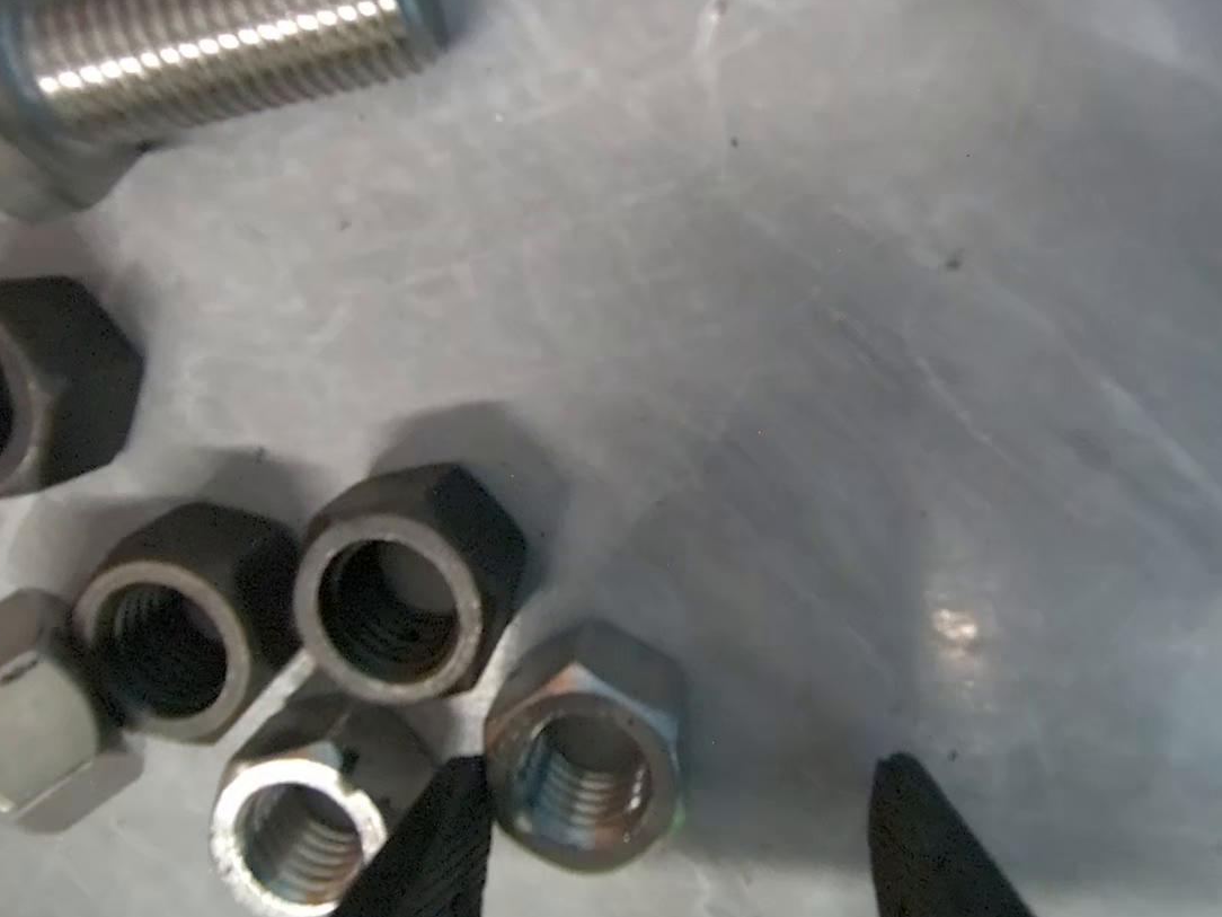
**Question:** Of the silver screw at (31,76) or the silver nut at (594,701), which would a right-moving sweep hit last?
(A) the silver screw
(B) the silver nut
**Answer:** (B) the silver nut

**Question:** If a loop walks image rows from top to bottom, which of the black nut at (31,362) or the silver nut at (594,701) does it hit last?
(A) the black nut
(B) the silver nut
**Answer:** (B) the silver nut

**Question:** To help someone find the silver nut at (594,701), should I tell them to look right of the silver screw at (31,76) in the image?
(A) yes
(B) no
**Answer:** (A) yes

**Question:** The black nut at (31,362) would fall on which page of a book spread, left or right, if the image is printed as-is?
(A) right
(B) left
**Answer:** (B) left

